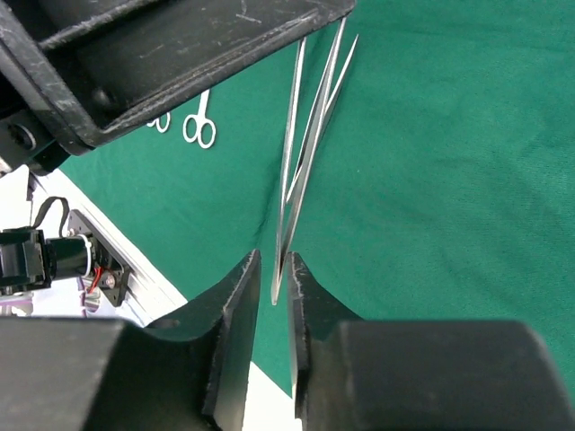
Not the pixel distance, the real one: how far is point (327, 259) from point (526, 150)? In centimeters, please. -> 14.7
How much depth separates point (477, 130) from point (327, 259)? In centimeters, please. -> 7.1
Say the depth of point (76, 96). In centimeters, please. -> 8.0
How far away from the viewer does point (522, 132) sit? In centimeters, please. -> 18.9
how far away is point (526, 150) from the camera in this shot
In centimeters, please. -> 18.8
Give me the depth of point (55, 73). In centimeters, please. -> 7.6
From this vantage point, how far off is point (118, 130)? In centimeters, please. -> 8.5
